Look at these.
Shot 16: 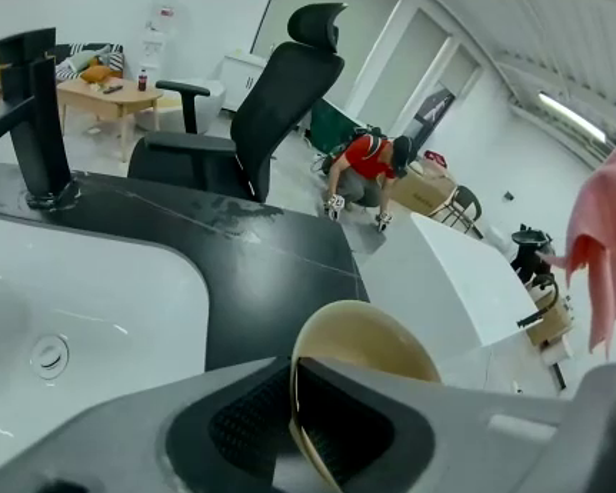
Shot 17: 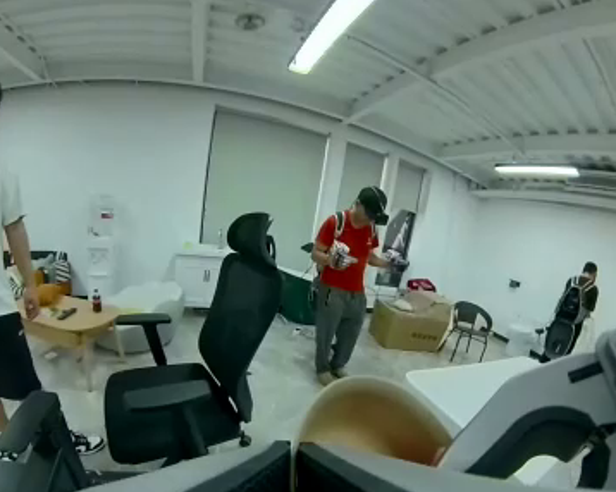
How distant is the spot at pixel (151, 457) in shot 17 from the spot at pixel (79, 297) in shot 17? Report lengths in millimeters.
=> 2980mm
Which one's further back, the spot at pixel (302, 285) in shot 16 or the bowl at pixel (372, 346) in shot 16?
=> the spot at pixel (302, 285) in shot 16
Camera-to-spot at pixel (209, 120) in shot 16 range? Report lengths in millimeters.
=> 1809mm
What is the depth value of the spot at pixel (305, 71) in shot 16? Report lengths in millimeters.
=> 616mm
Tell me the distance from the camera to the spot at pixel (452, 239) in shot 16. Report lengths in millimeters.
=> 1173mm
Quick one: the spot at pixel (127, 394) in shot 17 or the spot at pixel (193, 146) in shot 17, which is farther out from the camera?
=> the spot at pixel (193, 146) in shot 17
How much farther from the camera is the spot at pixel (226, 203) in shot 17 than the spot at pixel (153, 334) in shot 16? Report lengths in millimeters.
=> 3147mm
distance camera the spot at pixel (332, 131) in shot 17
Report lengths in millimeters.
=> 3696mm
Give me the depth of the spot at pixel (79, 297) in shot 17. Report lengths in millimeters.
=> 2492mm
